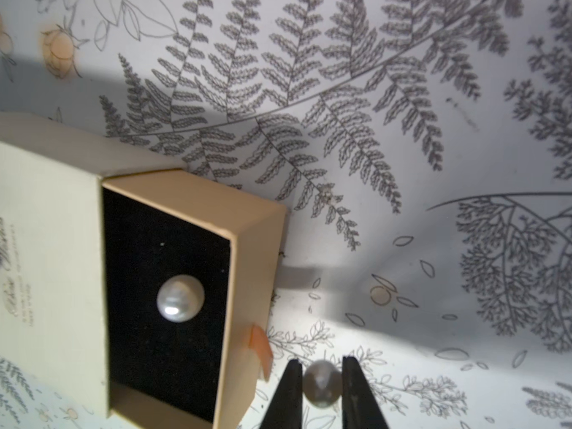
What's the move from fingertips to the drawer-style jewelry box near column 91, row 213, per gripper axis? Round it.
3in to the left, 2in up and 1in forward
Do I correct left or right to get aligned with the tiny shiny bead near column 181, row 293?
left
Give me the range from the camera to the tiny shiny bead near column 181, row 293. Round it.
3in
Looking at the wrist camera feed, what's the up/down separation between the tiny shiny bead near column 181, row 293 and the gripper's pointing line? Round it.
1in up
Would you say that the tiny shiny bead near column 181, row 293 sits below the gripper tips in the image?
no
